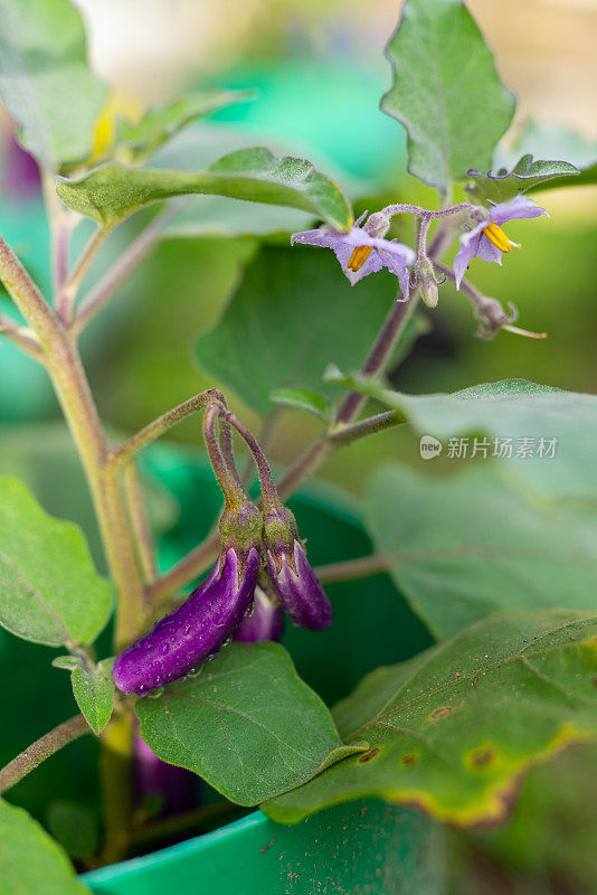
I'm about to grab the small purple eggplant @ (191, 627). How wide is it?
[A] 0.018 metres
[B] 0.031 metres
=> [A]
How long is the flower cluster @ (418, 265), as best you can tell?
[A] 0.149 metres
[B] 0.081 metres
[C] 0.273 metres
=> [B]
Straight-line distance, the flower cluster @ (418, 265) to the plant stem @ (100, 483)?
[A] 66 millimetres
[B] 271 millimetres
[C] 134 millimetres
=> [C]
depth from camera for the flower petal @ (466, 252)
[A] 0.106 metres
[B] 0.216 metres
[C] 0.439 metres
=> [C]
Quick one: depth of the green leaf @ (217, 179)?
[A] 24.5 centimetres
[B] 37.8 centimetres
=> [B]
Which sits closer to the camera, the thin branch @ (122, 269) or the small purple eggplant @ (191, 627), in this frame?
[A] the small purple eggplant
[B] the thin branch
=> [A]
